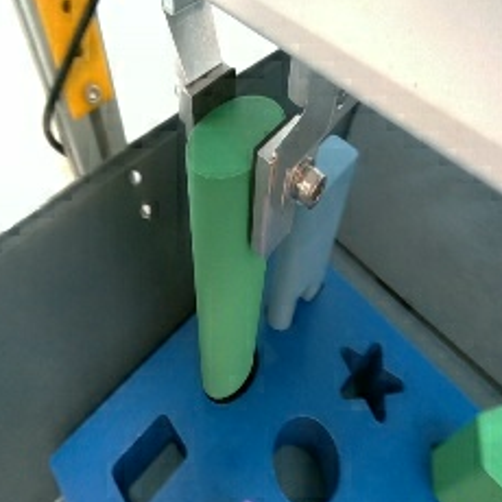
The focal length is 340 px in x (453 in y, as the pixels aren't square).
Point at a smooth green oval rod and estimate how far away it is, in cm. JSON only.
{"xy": [221, 147], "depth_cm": 12.2}
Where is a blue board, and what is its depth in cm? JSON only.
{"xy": [383, 496], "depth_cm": 20.6}
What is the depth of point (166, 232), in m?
0.250
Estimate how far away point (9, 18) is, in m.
0.339
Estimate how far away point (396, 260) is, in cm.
32.9
